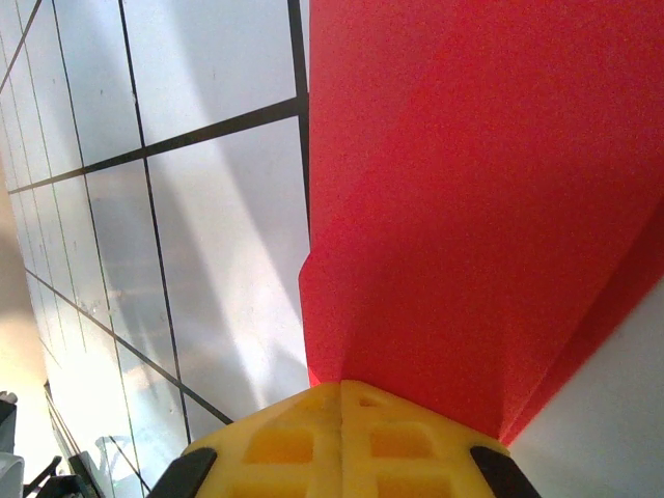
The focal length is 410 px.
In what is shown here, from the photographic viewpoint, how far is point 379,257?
7.8cm

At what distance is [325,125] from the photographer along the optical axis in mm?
82

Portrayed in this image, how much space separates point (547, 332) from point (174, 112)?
12.7cm

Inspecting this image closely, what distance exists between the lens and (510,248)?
0.059 meters

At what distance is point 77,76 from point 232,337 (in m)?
0.173

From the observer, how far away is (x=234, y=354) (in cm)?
13.5

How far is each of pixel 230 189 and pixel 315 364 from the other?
5.6cm

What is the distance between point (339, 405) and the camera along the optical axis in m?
0.078

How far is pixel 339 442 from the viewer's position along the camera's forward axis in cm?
6.5

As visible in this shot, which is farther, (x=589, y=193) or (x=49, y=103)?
(x=49, y=103)

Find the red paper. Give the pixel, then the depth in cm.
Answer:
[467, 208], 6.3 cm

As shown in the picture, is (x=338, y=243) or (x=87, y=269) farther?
(x=87, y=269)

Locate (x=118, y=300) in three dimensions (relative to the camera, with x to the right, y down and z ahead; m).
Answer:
(-0.119, 0.026, 0.228)

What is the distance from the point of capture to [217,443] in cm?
6.6

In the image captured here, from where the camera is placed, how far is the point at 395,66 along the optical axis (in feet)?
0.221

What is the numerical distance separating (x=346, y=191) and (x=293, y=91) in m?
0.028

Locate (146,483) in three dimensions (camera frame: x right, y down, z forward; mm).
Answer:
(-118, 147, 259)

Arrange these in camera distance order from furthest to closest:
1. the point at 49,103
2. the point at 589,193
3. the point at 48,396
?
the point at 48,396 → the point at 49,103 → the point at 589,193
